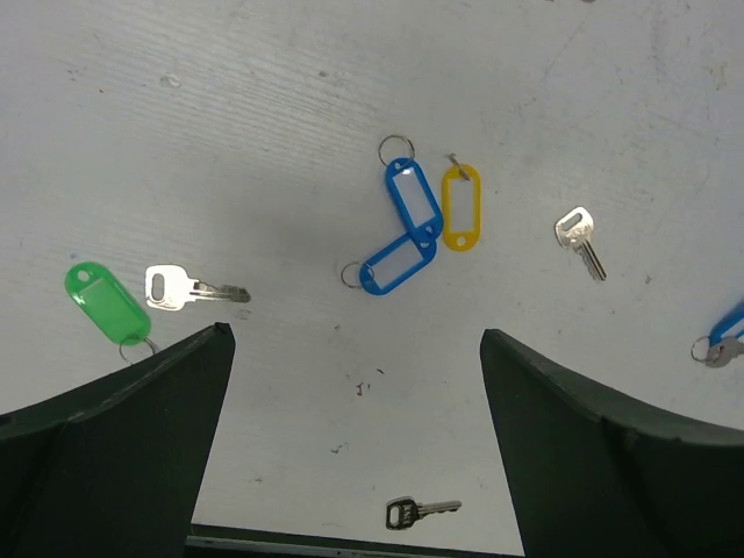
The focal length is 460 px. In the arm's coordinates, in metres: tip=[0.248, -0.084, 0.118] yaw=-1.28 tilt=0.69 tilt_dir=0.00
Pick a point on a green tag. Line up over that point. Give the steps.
Green tag: pixel (106, 302)
Going straight down, the gripper lands at: (319, 271)
Error right in the picture ≈ -0.110 m
Error up in the picture ≈ -0.011 m
Picture right, in the arm's axes = (cos(yaw), sin(yaw)) = (cos(-1.28), sin(-1.28)) = (0.287, -0.958)
Picture up, in the arm's axes = (-sin(yaw), cos(yaw)) = (0.958, 0.287)
Move = error right · picture right + error up · picture up = -0.110 · (0.287, -0.958) + (-0.011) · (0.958, 0.287) = (-0.042, 0.102) m
New position = tip + move = (0.248, -0.084) + (-0.042, 0.102) = (0.206, 0.018) m
Distance to move = √((-0.042)² + 0.102²) = 0.110 m
Lined up to begin with (within 0.02 m)? 0.110 ≥ 0.02, so no
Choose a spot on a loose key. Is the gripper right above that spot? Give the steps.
Loose key: pixel (580, 238)
Going straight down, the gripper lands at: (319, 271)
Error right in the picture ≈ 0.160 m
Error up in the picture ≈ 0.015 m
Picture right, in the arm's axes = (cos(yaw), sin(yaw)) = (cos(-1.28), sin(-1.28)) = (0.287, -0.958)
Picture up, in the arm's axes = (-sin(yaw), cos(yaw)) = (0.958, 0.287)
Move = error right · picture right + error up · picture up = 0.160 · (0.287, -0.958) + 0.015 · (0.958, 0.287) = (0.060, -0.149) m
New position = tip + move = (0.248, -0.084) + (0.060, -0.149) = (0.308, -0.233) m
Distance to move = √(0.060² + (-0.149)²) = 0.161 m
Lined up (within 0.02 m)? 0.161 ≥ 0.02, so no
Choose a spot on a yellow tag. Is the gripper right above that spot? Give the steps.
Yellow tag: pixel (462, 208)
Going straight down, the gripper lands at: (319, 271)
Error right in the picture ≈ 0.081 m
Error up in the picture ≈ 0.034 m
Picture right, in the arm's axes = (cos(yaw), sin(yaw)) = (cos(-1.28), sin(-1.28)) = (0.287, -0.958)
Picture up, in the arm's axes = (-sin(yaw), cos(yaw)) = (0.958, 0.287)
Move = error right · picture right + error up · picture up = 0.081 · (0.287, -0.958) + 0.034 · (0.958, 0.287) = (0.056, -0.068) m
New position = tip + move = (0.248, -0.084) + (0.056, -0.068) = (0.304, -0.152) m
Distance to move = √(0.056² + (-0.068)²) = 0.088 m
Lined up (within 0.02 m)? 0.088 ≥ 0.02, so no
